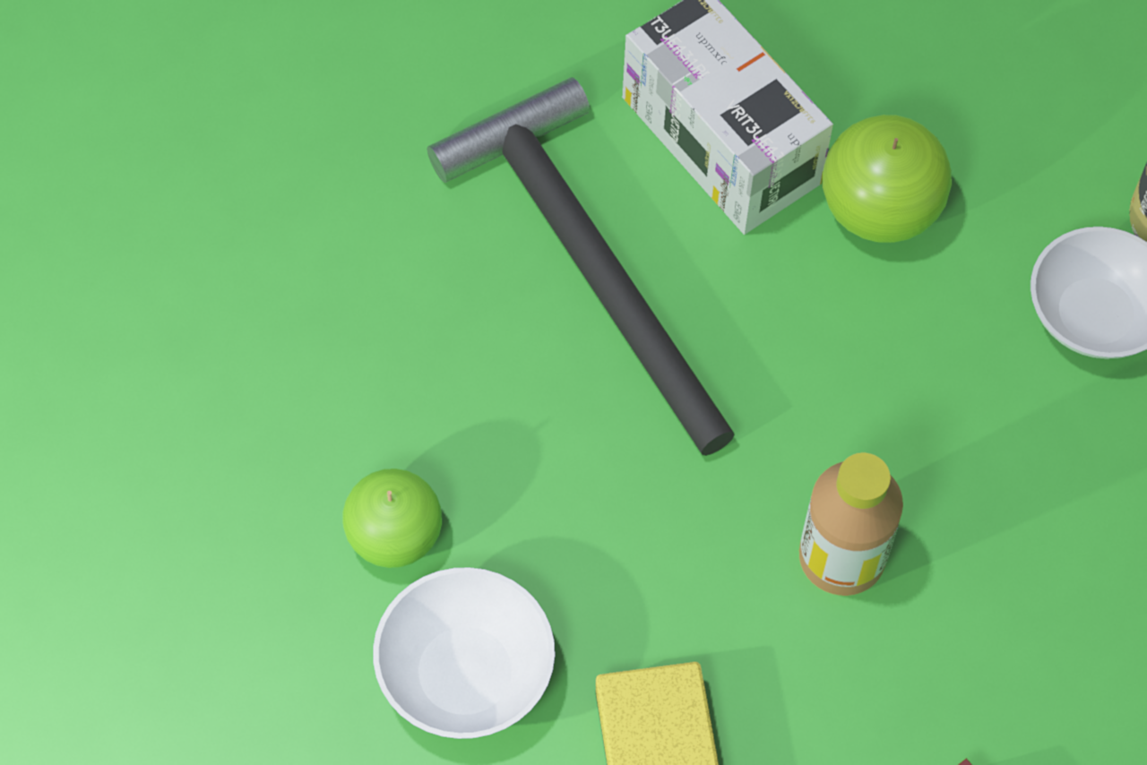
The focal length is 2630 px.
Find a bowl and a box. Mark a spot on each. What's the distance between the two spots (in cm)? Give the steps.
Bowl: pixel (1094, 291), depth ≈ 172.2 cm
Box: pixel (726, 110), depth ≈ 169.4 cm
Difference across the image ≈ 26.9 cm
Depth difference = 172.2 - 169.4 = 2.8 cm
Total distance = √(difference across the image² + depth difference²) = √(26.9² + 2.8²) = 27.0 cm
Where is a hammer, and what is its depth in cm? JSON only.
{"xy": [583, 243], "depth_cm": 170.9}
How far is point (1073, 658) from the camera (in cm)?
161.3
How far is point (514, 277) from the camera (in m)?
1.725
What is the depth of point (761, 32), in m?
1.813
